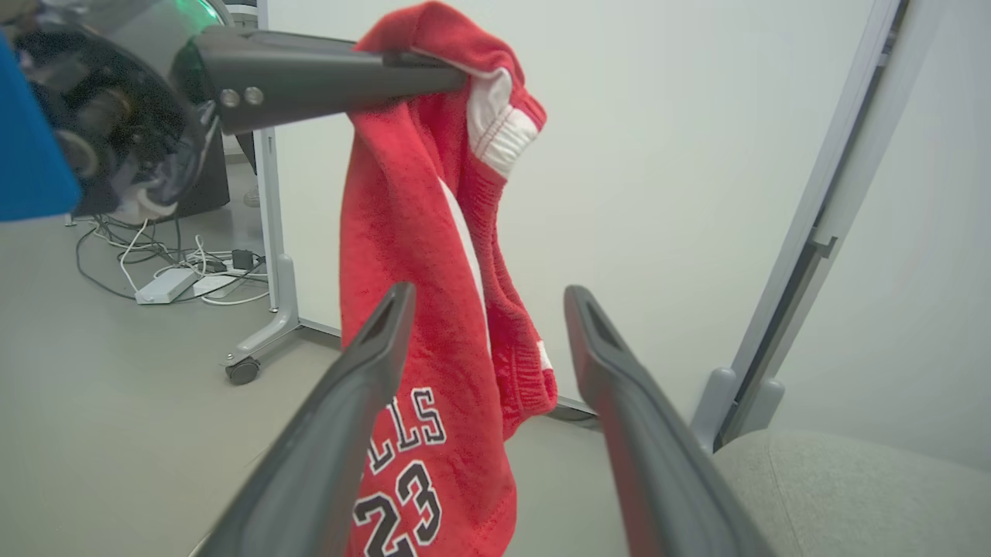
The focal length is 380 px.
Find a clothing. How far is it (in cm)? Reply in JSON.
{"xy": [442, 144], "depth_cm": 13.6}
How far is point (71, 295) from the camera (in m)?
1.065
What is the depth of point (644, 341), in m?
0.704
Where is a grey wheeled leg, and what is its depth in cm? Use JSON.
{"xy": [242, 366], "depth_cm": 82.2}
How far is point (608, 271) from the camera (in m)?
0.679
